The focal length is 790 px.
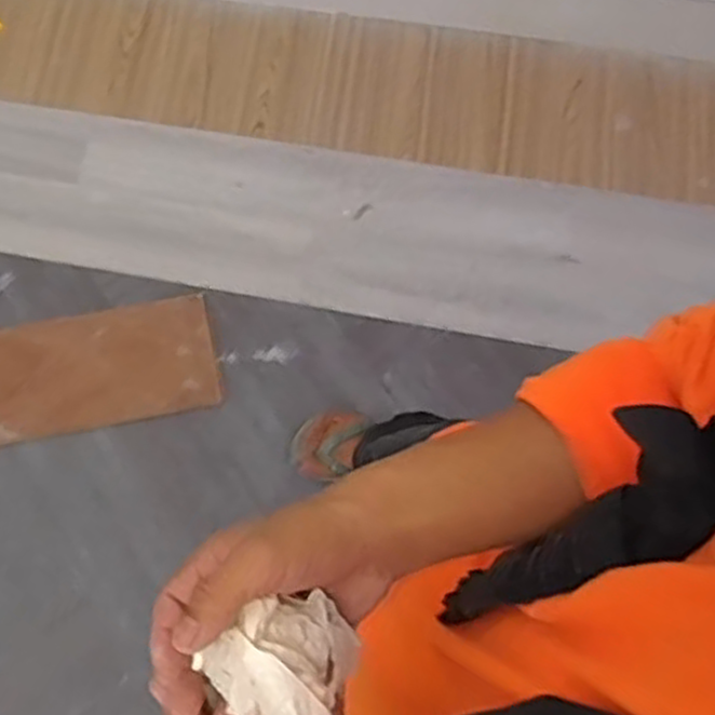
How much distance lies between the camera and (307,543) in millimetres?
394

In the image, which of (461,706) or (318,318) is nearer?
(461,706)

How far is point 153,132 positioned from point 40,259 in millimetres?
317

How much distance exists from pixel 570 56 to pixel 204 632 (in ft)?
4.598

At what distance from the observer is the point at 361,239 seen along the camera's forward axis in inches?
56.71

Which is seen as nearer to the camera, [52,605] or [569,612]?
[569,612]

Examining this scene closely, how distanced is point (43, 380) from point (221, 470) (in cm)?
34.7

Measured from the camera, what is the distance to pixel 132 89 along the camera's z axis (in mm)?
1417

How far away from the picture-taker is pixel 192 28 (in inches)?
54.37

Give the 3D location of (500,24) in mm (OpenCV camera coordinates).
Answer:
(253, -611, 1457)

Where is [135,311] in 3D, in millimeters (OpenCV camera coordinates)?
(-394, -81, 1348)

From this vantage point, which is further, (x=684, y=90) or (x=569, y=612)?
(x=684, y=90)

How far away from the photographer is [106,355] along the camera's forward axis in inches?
53.32

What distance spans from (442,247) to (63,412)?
0.732 meters

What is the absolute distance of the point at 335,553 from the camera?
0.400m

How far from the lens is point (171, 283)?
4.428 ft

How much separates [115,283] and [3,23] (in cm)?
59.4

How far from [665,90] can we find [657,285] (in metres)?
0.375

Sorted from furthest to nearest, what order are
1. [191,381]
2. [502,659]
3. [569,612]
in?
[191,381]
[502,659]
[569,612]

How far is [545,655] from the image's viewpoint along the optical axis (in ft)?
1.230

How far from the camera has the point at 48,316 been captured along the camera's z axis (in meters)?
1.326

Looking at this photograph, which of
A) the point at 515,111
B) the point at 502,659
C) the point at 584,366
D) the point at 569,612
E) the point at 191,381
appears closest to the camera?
the point at 569,612

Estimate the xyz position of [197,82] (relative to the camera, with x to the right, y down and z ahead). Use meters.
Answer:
(-0.295, -0.506, 1.382)
